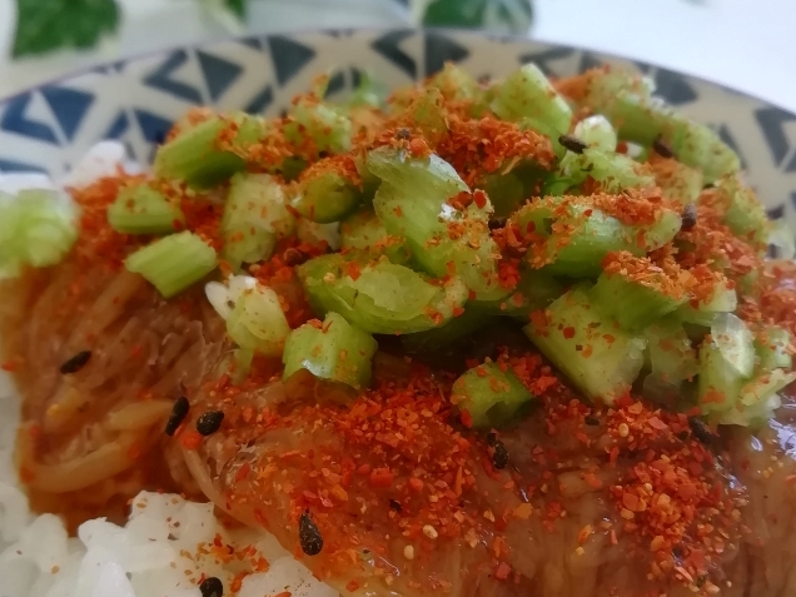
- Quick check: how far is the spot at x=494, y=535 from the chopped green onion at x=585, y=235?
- 3.4 centimetres
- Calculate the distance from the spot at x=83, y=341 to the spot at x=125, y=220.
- 1.5 centimetres
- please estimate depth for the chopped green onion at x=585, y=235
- 17.8 centimetres
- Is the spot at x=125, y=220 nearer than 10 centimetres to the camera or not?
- No
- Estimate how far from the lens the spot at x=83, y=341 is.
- 19.7 centimetres
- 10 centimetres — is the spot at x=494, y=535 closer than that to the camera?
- No
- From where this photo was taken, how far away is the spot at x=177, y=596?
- 18.0 centimetres
